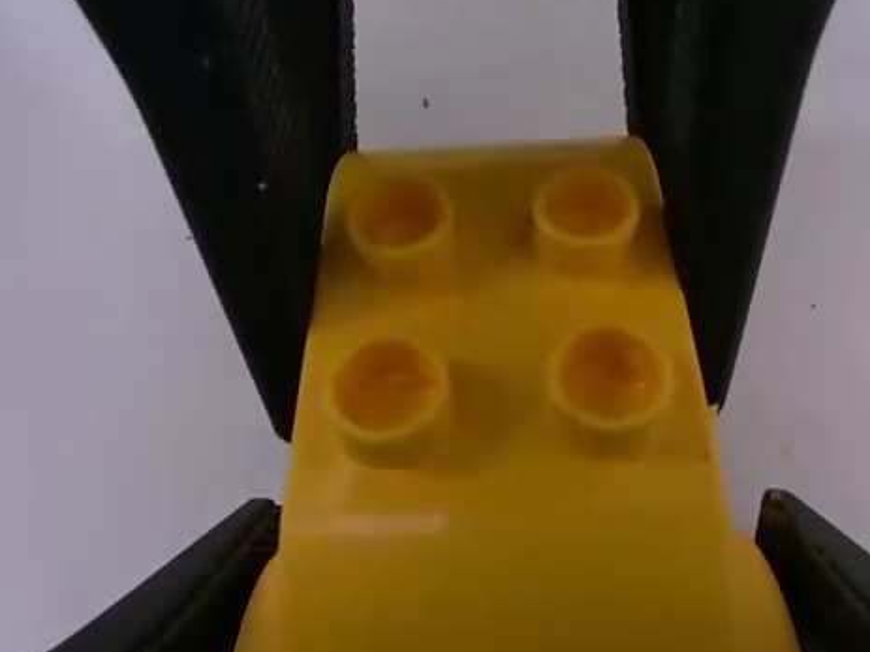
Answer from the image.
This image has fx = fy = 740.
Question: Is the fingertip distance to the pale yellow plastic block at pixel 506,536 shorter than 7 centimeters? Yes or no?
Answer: yes

